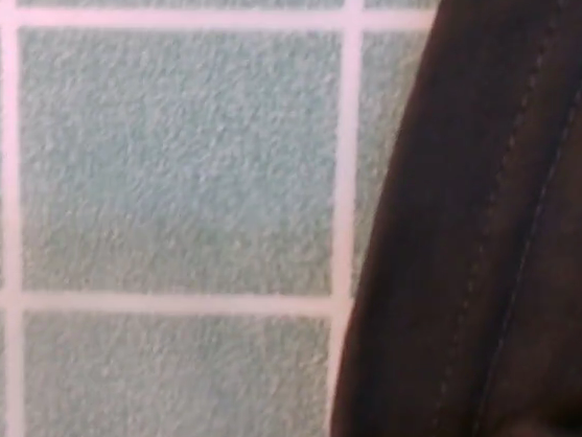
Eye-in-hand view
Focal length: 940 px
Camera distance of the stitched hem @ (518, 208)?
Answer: 12.9 cm
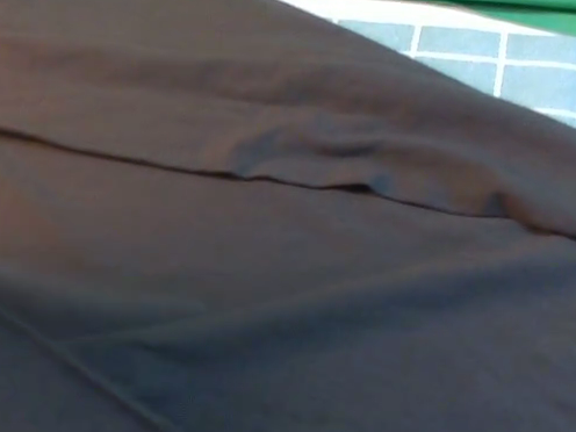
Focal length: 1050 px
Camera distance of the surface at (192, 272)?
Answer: 50.3 cm
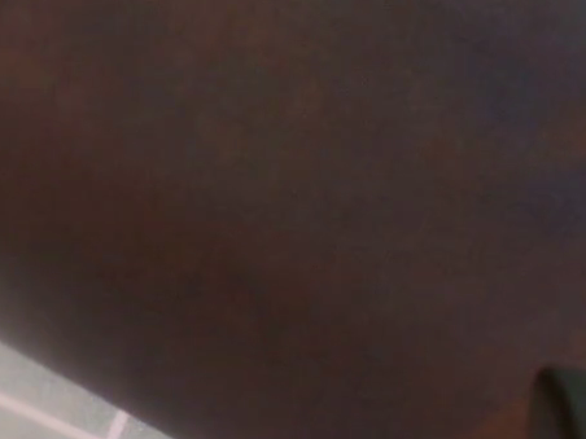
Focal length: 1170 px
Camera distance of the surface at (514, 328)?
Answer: 26.3 cm
